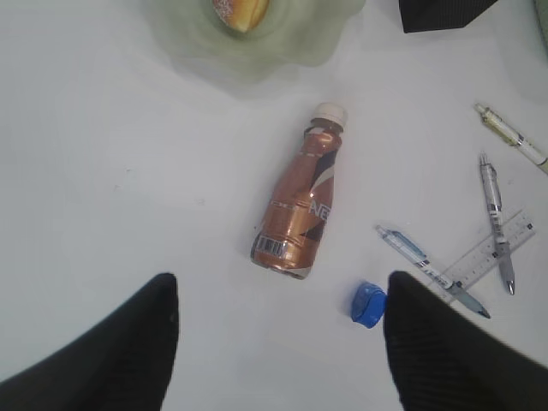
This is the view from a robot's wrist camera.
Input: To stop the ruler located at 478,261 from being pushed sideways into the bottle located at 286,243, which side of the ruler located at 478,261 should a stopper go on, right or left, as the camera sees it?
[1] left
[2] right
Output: [1] left
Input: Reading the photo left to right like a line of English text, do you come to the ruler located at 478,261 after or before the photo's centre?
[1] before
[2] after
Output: [2] after
